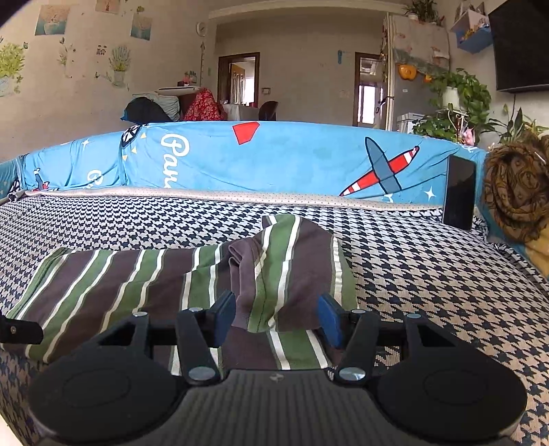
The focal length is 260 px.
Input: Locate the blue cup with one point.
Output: I don't see the blue cup anywhere in the frame.
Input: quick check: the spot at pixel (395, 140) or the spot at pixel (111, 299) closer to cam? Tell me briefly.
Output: The spot at pixel (111, 299), by the look of it.
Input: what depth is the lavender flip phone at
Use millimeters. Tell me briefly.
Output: I don't see the lavender flip phone anywhere in the frame.
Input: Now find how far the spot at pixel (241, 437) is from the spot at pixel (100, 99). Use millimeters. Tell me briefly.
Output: Straight line: 2580 mm.
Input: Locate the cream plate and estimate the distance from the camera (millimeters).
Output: I can't find the cream plate in this picture.
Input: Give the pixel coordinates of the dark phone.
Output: (460, 192)
